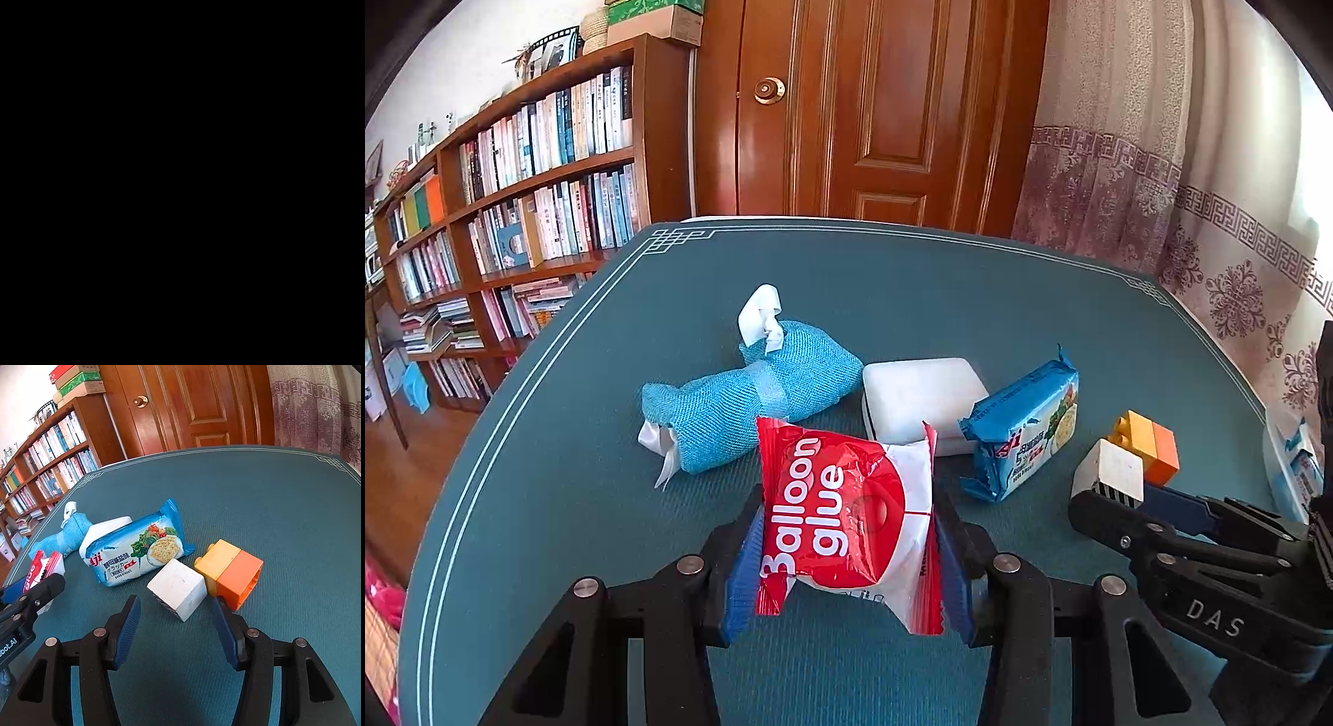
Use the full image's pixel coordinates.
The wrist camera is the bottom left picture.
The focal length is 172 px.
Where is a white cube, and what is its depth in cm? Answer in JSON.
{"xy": [179, 587], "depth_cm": 11.2}
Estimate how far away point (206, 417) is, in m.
0.63
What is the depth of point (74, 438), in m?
0.66
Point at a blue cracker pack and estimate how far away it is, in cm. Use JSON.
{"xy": [136, 552], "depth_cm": 14.0}
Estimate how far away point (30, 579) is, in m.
0.12
